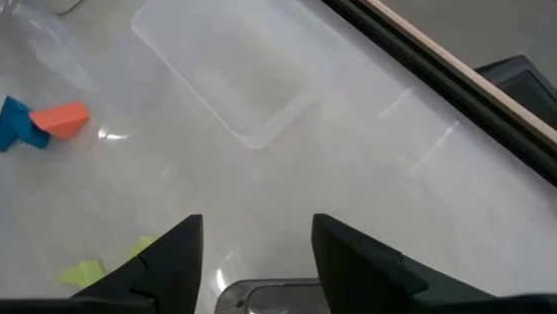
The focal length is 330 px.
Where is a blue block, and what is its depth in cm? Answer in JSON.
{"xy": [32, 134], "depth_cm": 36.6}
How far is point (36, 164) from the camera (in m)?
0.386
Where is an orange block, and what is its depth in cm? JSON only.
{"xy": [61, 119], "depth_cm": 36.0}
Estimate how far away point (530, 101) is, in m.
0.638
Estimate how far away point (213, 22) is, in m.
0.388
